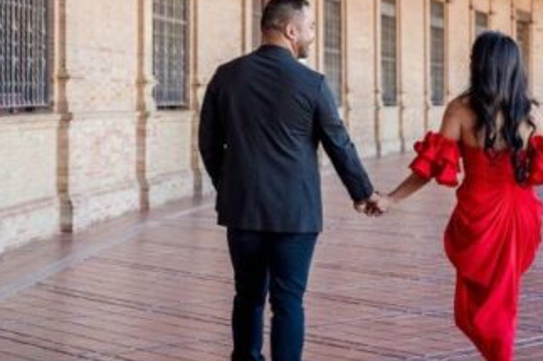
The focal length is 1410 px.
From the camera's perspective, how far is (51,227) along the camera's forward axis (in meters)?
13.0

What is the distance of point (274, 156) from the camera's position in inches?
222

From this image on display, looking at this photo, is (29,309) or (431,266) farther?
(431,266)

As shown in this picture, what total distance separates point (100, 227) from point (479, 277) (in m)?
8.68

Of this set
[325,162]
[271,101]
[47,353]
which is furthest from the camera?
[325,162]

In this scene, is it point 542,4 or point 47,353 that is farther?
point 542,4

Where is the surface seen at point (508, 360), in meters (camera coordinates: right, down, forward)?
(0.95, 0.72, 5.63)

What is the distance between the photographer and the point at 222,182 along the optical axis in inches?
227

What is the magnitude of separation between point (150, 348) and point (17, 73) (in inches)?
218

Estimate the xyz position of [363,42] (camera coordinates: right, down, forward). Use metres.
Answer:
(1.84, -2.75, 28.02)

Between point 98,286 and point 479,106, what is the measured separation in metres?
4.75

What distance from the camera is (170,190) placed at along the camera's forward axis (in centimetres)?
1706

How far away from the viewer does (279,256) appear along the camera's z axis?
5647 millimetres

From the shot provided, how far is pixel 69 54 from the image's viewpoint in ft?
44.3

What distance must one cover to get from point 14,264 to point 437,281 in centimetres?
330

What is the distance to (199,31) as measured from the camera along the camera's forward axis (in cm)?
1816

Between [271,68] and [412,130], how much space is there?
88.3ft

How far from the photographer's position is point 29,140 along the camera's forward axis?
12.6 m

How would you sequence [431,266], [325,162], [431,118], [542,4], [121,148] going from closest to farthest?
1. [431,266]
2. [121,148]
3. [325,162]
4. [431,118]
5. [542,4]

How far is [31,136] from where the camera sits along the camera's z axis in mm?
12617

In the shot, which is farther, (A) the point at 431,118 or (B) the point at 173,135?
(A) the point at 431,118

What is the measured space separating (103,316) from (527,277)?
323 cm

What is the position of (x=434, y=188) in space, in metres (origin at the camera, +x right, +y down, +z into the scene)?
(2.33, 0.13, 20.08)
